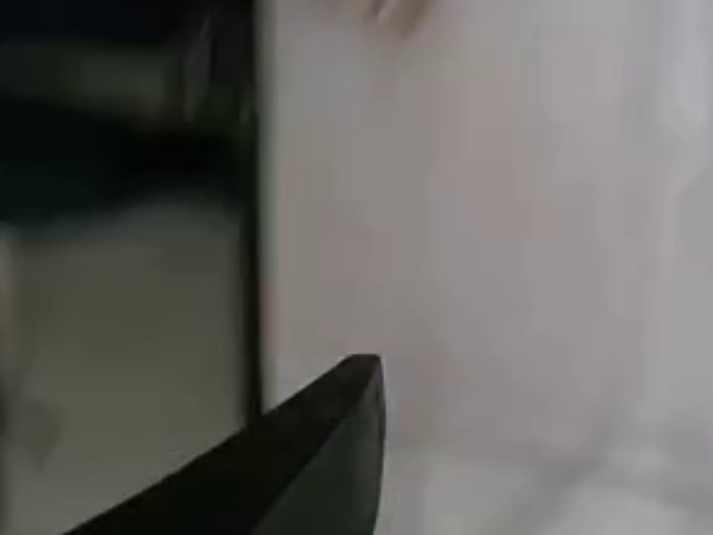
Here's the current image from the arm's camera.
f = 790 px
camera range to the surface at 360,123 (inches): 17.8
camera range to the surface at 660,472 (inches): 14.8
camera-to-surface at 653,91 distance (inches): 14.2
distance camera to the surface at 45,445 (inches): 82.8
real distance the surface at 360,123 to the surface at 653,91 (inches): 6.5
the surface at 579,142 distance to camera (inches): 15.1
nearer of the surface at 601,509 and the surface at 323,40: surface at 601,509
